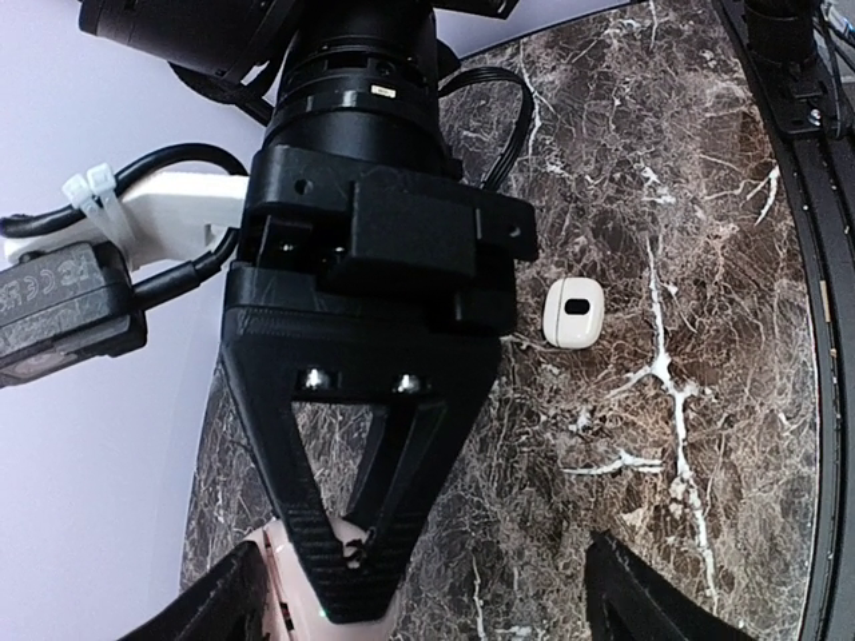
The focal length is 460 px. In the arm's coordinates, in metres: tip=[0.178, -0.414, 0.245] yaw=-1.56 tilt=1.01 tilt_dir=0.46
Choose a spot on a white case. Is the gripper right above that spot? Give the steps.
White case: at (573, 311)
Going straight down, the gripper lands at: (627, 525)
Offset right in the image ≈ -0.014 m
Offset up in the image ≈ 0.154 m
Image right, in the arm's axes = (cos(yaw), sin(yaw)) = (cos(-1.56), sin(-1.56)) = (0.011, -1.000)
Image up, in the arm's axes = (-sin(yaw), cos(yaw)) = (1.000, 0.011)
Move = offset right × image right + offset up × image up = -0.014 × (0.011, -1.000) + 0.154 × (1.000, 0.011) = (0.154, 0.016) m
Target = tip + move = (0.178, -0.414) + (0.154, 0.016) = (0.332, -0.398) m
Distance to move = √(0.154² + 0.016²) = 0.155 m
Lined up (within 0.02 m)? 0.155 ≥ 0.02, so no
